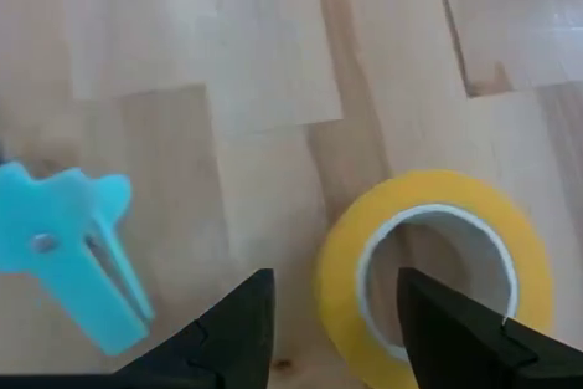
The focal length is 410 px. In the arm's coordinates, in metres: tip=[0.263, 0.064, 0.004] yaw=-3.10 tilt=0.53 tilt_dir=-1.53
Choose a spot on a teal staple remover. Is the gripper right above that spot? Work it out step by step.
Teal staple remover: pixel (24, 224)
Spot straight below the gripper: (344, 292)
Offset right in the image ≈ -0.076 m
Offset up in the image ≈ 0.015 m
Image right, in the arm's axes = (cos(yaw), sin(yaw)) = (cos(-3.10), sin(-3.10)) = (-0.999, -0.042)
Image up, in the arm's axes = (-sin(yaw), cos(yaw)) = (0.042, -0.999)
Move = offset right × image right + offset up × image up = -0.076 × (-0.999, -0.042) + 0.015 × (0.042, -0.999) = (0.077, -0.012) m
New position = tip + move = (0.263, 0.064) + (0.077, -0.012) = (0.340, 0.052) m
Length of the move = √(0.077² + (-0.012)²) = 0.078 m
Lined up (within 0.02 m)? 0.078 ≥ 0.02, so no
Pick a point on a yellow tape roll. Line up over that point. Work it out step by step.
Yellow tape roll: pixel (428, 198)
Spot straight below the gripper: (344, 292)
Offset right in the image ≈ 0.025 m
Offset up in the image ≈ 0.026 m
Image right, in the arm's axes = (cos(yaw), sin(yaw)) = (cos(-3.10), sin(-3.10)) = (-0.999, -0.042)
Image up, in the arm's axes = (-sin(yaw), cos(yaw)) = (0.042, -0.999)
Move = offset right × image right + offset up × image up = 0.025 × (-0.999, -0.042) + 0.026 × (0.042, -0.999) = (-0.024, -0.027) m
New position = tip + move = (0.263, 0.064) + (-0.024, -0.027) = (0.239, 0.037) m
Length of the move = √((-0.024)² + (-0.027)²) = 0.036 m
Lined up before moving (within 0.02 m)? 0.036 ≥ 0.02, so no
